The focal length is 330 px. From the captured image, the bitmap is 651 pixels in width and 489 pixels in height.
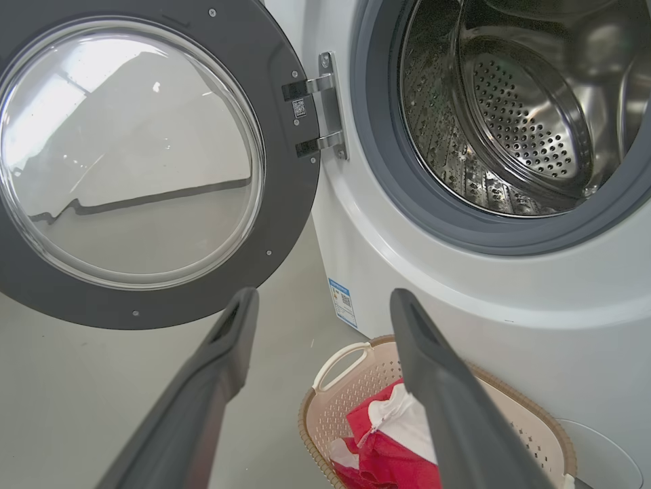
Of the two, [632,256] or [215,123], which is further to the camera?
[215,123]

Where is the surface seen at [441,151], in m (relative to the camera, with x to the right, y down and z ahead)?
(0.227, -0.184, 0.684)

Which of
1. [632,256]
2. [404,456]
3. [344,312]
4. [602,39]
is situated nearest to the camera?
[632,256]

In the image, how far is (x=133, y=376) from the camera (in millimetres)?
740

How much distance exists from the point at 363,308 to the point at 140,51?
19.90 inches

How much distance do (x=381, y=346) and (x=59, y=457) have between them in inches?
25.36

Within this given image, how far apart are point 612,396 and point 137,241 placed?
564mm

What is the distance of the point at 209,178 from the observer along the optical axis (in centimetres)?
43.7

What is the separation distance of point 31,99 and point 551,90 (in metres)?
0.746

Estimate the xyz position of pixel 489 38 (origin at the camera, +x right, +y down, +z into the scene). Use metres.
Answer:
(0.297, -0.375, 0.638)

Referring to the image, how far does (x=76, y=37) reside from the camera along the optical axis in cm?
33.3

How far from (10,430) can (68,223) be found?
62.2 centimetres

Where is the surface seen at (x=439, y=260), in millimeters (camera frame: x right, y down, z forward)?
(151, 21, 452)

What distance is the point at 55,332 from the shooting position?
93.1 cm

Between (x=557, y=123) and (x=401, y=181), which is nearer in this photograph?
(x=401, y=181)

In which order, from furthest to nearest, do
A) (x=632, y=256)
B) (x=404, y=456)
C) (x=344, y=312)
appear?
(x=344, y=312), (x=404, y=456), (x=632, y=256)

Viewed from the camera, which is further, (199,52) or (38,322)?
(38,322)

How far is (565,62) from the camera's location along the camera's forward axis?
1.842 feet

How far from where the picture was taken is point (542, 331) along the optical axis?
0.356 m

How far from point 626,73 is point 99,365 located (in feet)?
3.883

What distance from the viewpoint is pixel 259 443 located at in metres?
0.543

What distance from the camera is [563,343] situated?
1.124ft

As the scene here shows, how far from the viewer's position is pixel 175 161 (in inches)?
16.34
